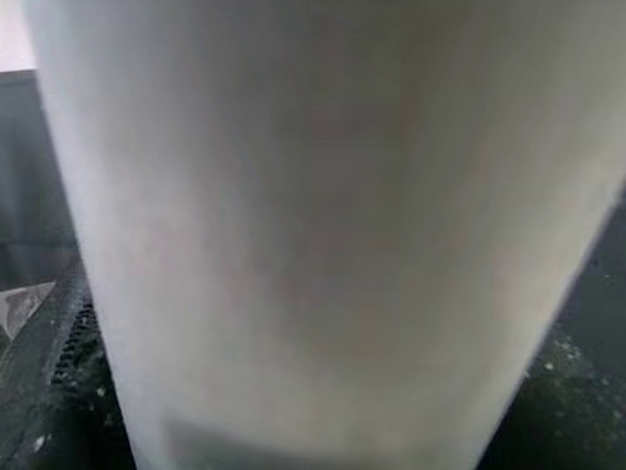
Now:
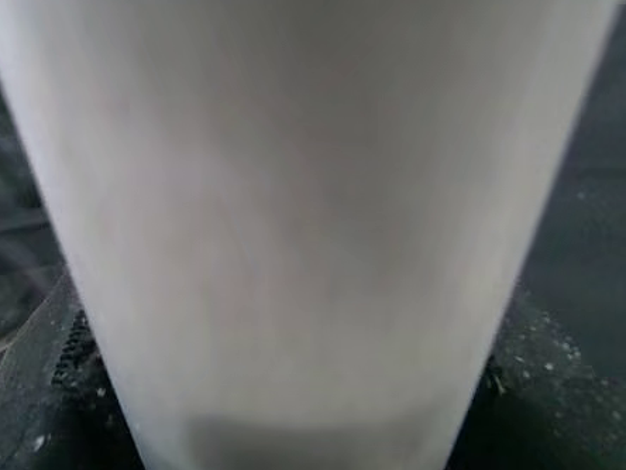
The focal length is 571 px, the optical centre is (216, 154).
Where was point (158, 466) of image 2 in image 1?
moved
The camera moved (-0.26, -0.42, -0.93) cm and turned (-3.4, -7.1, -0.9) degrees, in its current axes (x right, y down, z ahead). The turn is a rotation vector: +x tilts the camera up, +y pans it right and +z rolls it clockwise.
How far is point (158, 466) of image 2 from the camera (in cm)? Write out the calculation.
Same point in image 1: it moved, so can't triangulate
Depth by eye ≈ 6.3 cm
